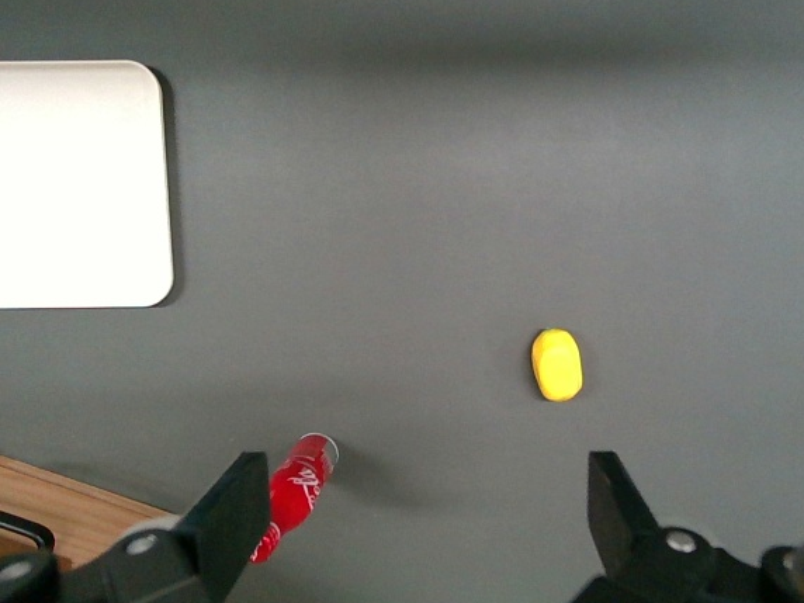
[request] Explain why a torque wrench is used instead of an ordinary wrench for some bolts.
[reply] A torque wrench lets you tighten a bolt to a set torque, which helps avoid leaving it too loose or overtightening it.
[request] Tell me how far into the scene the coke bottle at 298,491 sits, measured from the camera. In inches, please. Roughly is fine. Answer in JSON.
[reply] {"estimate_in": 20}
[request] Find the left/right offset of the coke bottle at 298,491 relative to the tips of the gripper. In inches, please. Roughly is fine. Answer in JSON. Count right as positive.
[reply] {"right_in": -6}
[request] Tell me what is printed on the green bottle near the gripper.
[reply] The bottle near the gripper is red rather than green, and it has white lettering on it.
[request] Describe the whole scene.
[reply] A plain grey surface fills most of the view, with a white rounded rectangular item at the upper left and a small yellow object on the right. A red bottle with white lettering lies near the bottom, partly hidden by a black gripper finger. Part of a wooden object with a dark handle is visible in the lower left corner.
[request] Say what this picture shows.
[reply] A robot gripper's dark fingers are over a grey surface with a red bottle, a small yellow object, a flat white rectangular item and part of a wooden object.
